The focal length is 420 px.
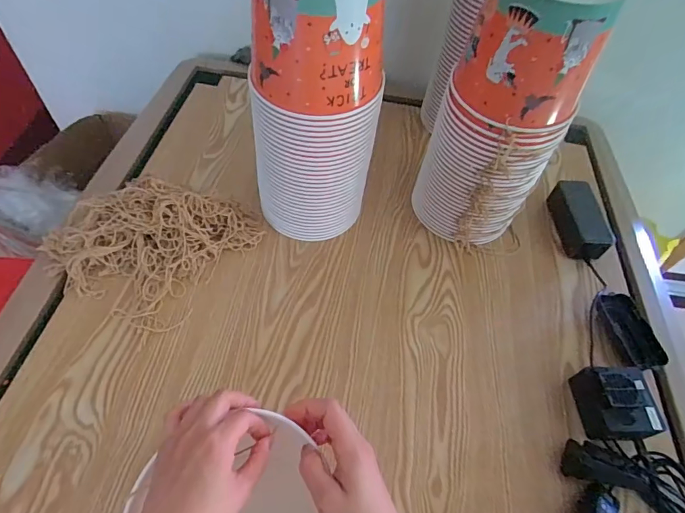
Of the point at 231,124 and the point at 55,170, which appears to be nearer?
the point at 231,124

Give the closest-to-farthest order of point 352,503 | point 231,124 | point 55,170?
point 352,503 → point 231,124 → point 55,170

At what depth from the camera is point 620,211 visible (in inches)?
29.92

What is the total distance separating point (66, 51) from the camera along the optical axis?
42.12 inches

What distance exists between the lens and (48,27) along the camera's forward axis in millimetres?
1023

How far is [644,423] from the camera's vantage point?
489mm

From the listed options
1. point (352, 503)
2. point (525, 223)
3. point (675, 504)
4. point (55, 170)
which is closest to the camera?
point (352, 503)

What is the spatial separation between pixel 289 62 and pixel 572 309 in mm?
520

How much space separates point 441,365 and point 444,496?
15.1 cm

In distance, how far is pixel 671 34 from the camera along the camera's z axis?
1229 mm

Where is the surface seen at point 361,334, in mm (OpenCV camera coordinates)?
(26, 106, 573)

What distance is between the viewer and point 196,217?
0.604m

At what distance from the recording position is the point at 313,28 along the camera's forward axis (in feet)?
1.292

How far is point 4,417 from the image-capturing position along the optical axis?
47.7 centimetres

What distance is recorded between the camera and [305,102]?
1.503 feet

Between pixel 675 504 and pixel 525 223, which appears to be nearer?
pixel 675 504

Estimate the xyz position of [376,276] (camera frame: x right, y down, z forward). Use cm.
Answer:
(5.1, 3.0, 63.1)

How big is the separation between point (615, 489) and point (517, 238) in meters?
0.366

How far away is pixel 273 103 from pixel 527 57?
0.909 ft

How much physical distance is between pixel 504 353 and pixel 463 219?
0.649 ft

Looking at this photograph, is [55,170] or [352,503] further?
[55,170]

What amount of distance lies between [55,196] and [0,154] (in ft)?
4.459

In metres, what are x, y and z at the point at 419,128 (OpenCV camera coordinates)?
(0.155, -0.262, 0.847)
